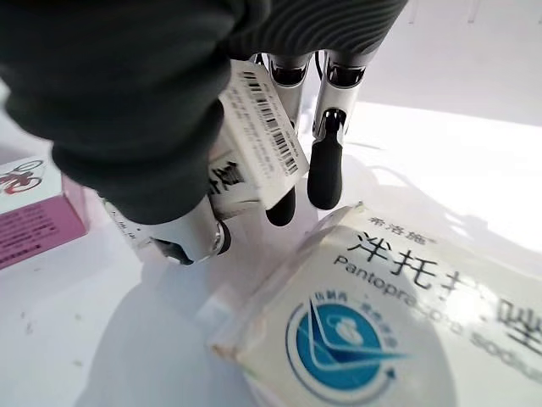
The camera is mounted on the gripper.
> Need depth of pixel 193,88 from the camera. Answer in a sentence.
It's about 4.0 cm away.
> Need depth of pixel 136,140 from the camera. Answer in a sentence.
It's about 3.9 cm away.
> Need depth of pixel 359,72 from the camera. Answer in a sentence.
It's about 8.7 cm away.
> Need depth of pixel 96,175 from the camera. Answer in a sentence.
It's about 4.2 cm away.
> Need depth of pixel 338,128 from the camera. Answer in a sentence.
It's about 9.9 cm away.
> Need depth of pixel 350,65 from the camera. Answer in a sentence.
It's about 8.3 cm away.
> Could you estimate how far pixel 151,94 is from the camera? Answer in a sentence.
The camera is 3.6 cm from pixel 151,94.
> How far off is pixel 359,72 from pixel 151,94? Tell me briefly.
roughly 7.5 cm
